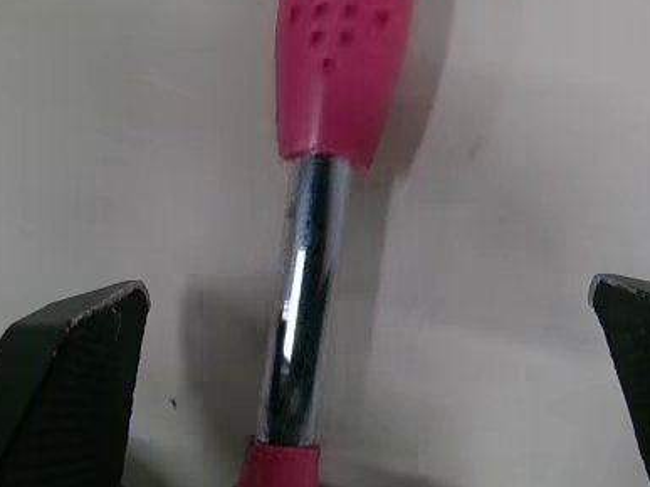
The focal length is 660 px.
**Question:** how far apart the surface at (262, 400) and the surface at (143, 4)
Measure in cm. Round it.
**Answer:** 7 cm

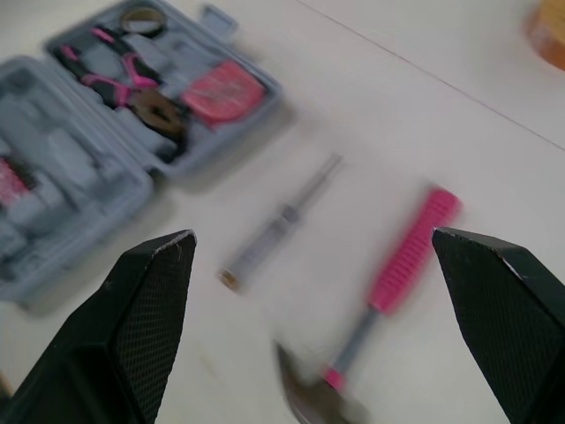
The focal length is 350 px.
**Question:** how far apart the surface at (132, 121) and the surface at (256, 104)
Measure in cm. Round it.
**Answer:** 10 cm

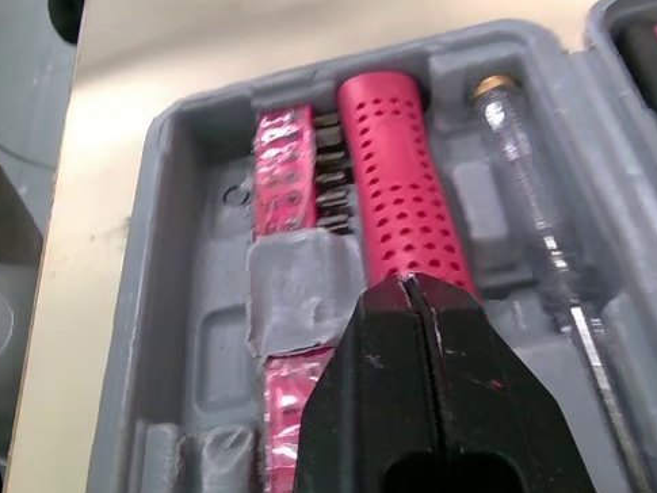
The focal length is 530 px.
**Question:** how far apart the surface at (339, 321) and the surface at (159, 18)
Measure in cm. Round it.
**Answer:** 19 cm

